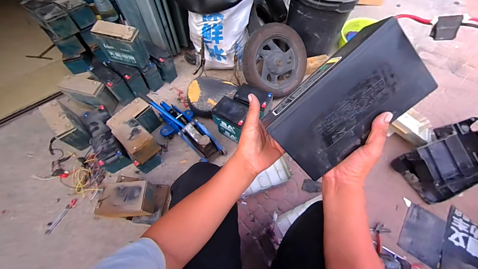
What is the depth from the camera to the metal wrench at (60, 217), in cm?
82.0
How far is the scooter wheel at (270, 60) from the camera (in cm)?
106.1
